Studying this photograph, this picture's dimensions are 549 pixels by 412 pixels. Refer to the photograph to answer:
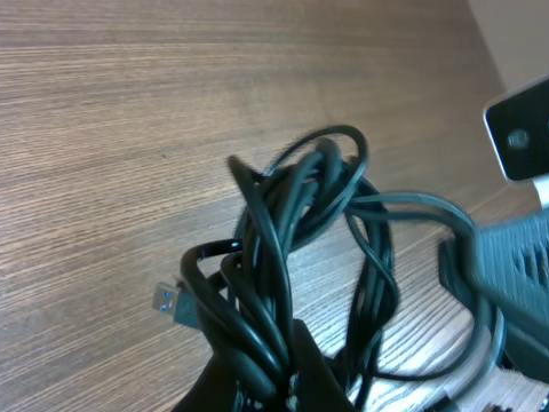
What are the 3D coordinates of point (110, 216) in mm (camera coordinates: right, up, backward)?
(-122, -8, -273)

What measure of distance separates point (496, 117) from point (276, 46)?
0.944 ft

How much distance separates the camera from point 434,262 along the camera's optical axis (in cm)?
45.7

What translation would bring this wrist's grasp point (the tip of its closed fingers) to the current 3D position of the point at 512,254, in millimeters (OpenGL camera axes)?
(72, 20, -13)

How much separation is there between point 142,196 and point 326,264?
0.611ft

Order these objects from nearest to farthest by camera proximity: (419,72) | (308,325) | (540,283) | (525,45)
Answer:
(540,283) → (308,325) → (419,72) → (525,45)

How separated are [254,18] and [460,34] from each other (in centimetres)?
43.8

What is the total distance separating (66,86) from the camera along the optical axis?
0.915 feet

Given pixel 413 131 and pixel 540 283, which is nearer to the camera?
pixel 540 283

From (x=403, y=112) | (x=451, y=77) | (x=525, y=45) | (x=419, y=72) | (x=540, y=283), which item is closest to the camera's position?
(x=540, y=283)

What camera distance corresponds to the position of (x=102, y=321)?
0.254 meters

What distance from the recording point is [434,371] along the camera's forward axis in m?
0.409

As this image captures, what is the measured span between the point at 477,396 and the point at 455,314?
9.5 centimetres

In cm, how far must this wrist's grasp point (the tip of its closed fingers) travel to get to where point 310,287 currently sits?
26.3

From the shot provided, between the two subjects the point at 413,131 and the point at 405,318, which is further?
the point at 413,131

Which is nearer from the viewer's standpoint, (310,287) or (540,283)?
(540,283)

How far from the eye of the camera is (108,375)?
24.8 centimetres

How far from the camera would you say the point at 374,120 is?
1.520ft

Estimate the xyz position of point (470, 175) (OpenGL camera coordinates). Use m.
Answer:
(0.290, 0.045, -0.550)

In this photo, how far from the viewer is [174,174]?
0.308 m

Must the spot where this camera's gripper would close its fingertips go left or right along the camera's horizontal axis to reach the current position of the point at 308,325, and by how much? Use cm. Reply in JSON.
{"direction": "right", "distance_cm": 3.3}

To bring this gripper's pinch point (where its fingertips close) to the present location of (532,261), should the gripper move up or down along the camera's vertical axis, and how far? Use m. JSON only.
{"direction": "up", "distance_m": 0.018}

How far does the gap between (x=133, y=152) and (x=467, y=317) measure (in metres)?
0.435

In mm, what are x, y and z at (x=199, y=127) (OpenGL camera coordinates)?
(-67, 70, -331)

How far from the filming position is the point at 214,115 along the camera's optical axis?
13.48 inches

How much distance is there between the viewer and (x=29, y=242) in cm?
24.2

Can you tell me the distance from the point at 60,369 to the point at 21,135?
0.526ft
